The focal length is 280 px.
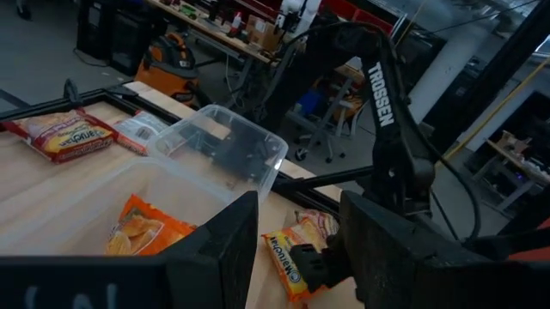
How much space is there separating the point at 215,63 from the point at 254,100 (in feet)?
3.73

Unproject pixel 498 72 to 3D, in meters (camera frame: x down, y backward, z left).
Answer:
(-0.153, -0.497, -0.400)

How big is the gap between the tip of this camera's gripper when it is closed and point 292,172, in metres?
0.70

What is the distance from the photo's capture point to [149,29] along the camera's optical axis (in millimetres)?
2664

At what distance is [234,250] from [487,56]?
6471mm

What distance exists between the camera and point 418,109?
5825mm

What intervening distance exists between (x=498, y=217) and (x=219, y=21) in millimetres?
4749

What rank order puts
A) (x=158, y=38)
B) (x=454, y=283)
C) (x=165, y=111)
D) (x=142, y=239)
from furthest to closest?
(x=158, y=38)
(x=165, y=111)
(x=142, y=239)
(x=454, y=283)

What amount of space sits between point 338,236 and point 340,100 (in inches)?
99.29

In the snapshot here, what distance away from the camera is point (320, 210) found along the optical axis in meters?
0.70

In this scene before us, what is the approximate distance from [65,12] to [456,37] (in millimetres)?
6104

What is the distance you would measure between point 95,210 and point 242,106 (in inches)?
119.77

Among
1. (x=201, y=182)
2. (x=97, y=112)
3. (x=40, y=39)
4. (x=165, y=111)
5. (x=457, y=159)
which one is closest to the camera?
(x=201, y=182)

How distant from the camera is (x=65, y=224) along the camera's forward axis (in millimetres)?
273

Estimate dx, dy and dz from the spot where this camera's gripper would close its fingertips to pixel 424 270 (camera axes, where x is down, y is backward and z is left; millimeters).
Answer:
(4, 54, -20)

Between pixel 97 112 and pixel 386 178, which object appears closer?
pixel 386 178

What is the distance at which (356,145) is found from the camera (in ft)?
13.36

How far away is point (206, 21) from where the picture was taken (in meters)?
2.85

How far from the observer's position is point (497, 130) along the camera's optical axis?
16.171 feet

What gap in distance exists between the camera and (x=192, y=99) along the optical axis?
96.84 inches

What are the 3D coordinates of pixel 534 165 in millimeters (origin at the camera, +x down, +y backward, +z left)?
(126, -4166, -3896)

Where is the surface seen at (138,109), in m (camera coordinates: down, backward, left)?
(-0.121, -0.703, 0.350)

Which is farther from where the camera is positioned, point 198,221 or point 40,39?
point 40,39

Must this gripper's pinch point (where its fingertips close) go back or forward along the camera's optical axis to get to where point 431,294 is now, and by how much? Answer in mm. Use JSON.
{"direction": "back", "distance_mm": 56}

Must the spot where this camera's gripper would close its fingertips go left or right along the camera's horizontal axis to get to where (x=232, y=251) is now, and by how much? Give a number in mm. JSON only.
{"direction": "left", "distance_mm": 21}

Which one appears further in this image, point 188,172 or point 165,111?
point 165,111

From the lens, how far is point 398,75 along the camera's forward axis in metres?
0.37
